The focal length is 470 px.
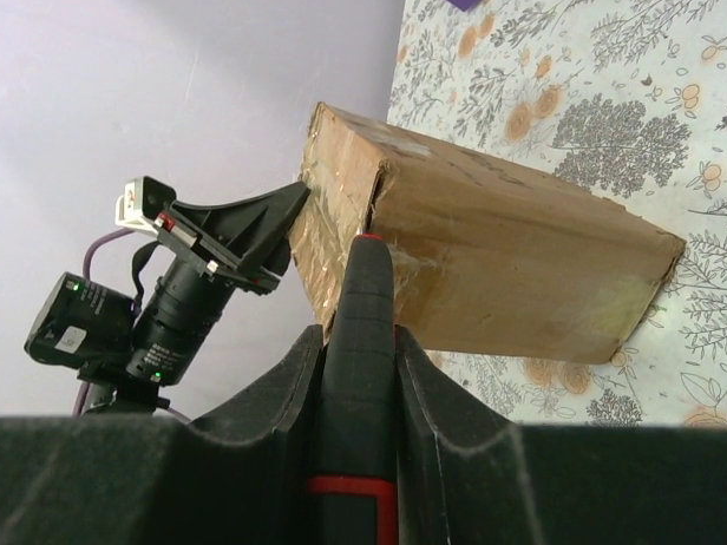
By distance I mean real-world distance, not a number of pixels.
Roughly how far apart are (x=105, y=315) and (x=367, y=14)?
709mm

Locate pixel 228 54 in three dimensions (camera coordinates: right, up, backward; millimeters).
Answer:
(-220, 355, -755)

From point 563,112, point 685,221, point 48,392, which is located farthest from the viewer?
point 48,392

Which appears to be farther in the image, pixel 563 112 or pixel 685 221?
pixel 563 112

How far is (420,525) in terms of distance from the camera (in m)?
0.07

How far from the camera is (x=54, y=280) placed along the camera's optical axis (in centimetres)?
70.5

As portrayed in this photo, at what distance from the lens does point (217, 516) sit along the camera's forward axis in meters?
0.05

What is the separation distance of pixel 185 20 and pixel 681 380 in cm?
80.1

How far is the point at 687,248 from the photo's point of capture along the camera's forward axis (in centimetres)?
29.1

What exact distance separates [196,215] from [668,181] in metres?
0.35

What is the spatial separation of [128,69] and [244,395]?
78.1 centimetres

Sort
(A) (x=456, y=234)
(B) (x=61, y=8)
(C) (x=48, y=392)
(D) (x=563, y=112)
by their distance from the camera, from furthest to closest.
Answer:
(C) (x=48, y=392), (B) (x=61, y=8), (D) (x=563, y=112), (A) (x=456, y=234)

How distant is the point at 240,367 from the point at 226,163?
0.35m

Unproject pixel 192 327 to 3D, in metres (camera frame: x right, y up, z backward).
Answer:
(-0.144, -0.047, -0.392)

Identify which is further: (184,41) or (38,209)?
(184,41)

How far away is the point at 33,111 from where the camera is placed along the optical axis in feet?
2.20

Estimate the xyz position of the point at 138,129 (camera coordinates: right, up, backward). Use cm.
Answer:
(-35.1, 22.4, -72.2)

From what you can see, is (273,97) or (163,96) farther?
(273,97)

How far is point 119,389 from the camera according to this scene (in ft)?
1.28

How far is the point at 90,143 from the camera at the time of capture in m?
0.70

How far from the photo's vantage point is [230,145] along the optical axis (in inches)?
30.38

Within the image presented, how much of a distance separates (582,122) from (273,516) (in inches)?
16.15

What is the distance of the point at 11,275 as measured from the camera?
685 mm
